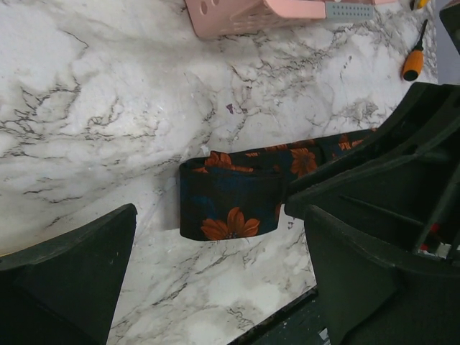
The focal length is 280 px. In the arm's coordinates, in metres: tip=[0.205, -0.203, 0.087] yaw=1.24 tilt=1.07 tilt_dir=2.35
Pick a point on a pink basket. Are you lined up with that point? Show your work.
Pink basket: pixel (216, 18)
Where the gripper would land if lowered straight down: (158, 204)
Gap right in the picture ≈ 0.025 m
Gap up in the picture ≈ 0.131 m
Picture right, in the arm's axes = (cos(yaw), sin(yaw)) = (cos(1.24), sin(1.24)) = (0.325, 0.946)
Picture up, in the arm's axes = (-sin(yaw), cos(yaw)) = (-0.946, 0.325)
Move = gap right × picture right + gap up × picture up = 0.025 × (0.325, 0.946) + 0.131 × (-0.946, 0.325) = (-0.116, 0.066) m
Target = tip + move = (0.205, -0.203) + (-0.116, 0.066) = (0.089, -0.137) m
Distance to move = √((-0.116)² + 0.066²) = 0.133 m
Lined up (within 0.02 m)? 0.133 ≥ 0.02, so no
